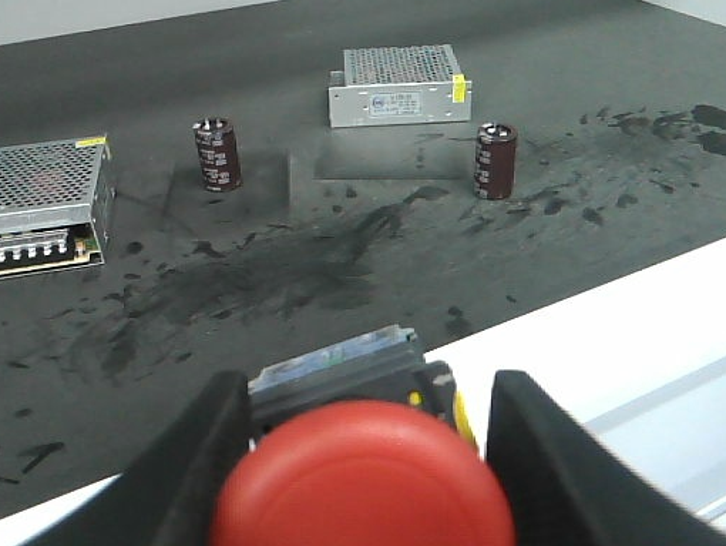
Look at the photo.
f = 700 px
I want the one farther from the camera, point (350, 432) or point (262, 351).
=> point (262, 351)
What's the depth of point (94, 121) in this frame? In centimetres, please. Number only.
=> 67.1
How long would a straight line from point (94, 121) to point (584, 103) be? In centimetres, please. Number only.
=> 46.6
Answer this for the image: point (496, 282) closer to the camera than point (584, 103)?
=> yes
Estimate how far from the lens point (116, 479) is. In centimetres, please. Number only.
=> 8.5
